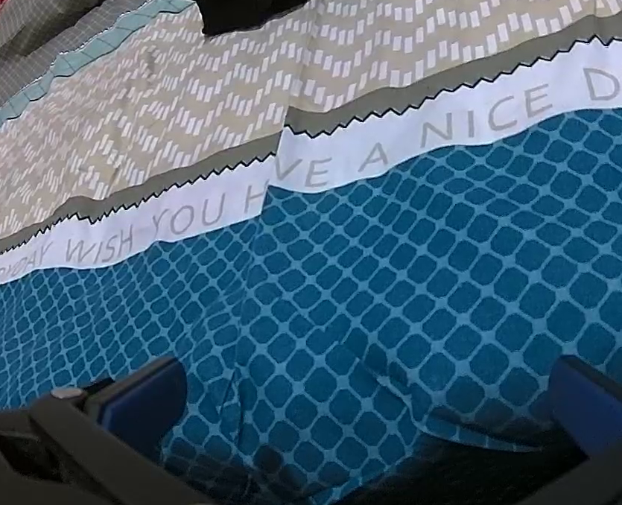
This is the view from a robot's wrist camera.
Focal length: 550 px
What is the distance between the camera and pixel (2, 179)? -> Close to 52.4 cm.
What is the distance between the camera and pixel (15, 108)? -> Close to 65.4 cm.
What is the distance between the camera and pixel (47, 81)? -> Close to 63.1 cm.
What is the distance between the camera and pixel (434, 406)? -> Close to 15.2 cm.
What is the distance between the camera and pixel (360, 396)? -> Close to 17.2 cm.
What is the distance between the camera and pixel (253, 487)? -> Close to 18.1 cm.
